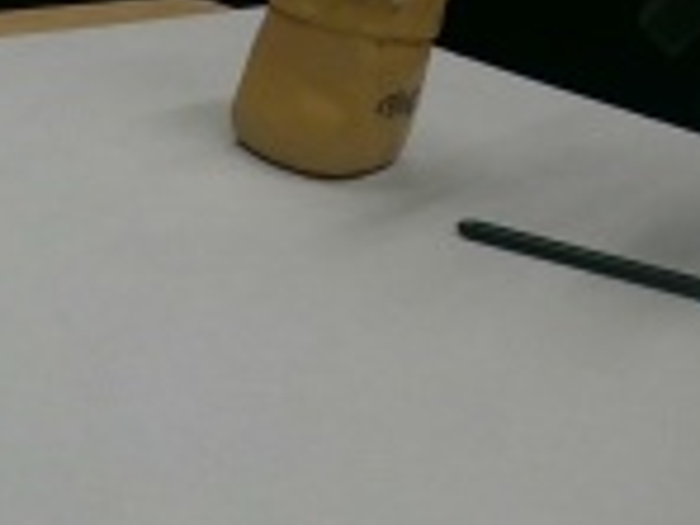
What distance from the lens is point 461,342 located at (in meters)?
0.339

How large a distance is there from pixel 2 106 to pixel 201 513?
0.270 m

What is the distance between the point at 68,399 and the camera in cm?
25.6

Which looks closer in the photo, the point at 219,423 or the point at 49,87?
the point at 219,423

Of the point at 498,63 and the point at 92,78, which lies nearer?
the point at 92,78

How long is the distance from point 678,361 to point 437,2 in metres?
0.177

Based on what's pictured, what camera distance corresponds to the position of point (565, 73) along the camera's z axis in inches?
36.13

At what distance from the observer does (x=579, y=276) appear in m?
0.410

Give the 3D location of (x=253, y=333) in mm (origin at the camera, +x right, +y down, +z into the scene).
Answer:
(-30, 22, 313)

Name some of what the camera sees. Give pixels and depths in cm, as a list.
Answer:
- cup (338,92): 42.7 cm
- brush (626,267): 42.1 cm

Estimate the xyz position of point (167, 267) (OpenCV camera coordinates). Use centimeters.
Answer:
(-6.1, 0.1, 33.8)

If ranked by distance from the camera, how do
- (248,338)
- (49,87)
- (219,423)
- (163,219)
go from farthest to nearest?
(49,87) → (163,219) → (248,338) → (219,423)

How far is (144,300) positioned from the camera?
1.031ft

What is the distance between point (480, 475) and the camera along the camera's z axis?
10.78 inches

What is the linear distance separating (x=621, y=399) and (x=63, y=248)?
0.183 m

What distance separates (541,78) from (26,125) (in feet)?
1.946

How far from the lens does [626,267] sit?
421 millimetres

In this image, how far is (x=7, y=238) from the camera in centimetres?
32.9
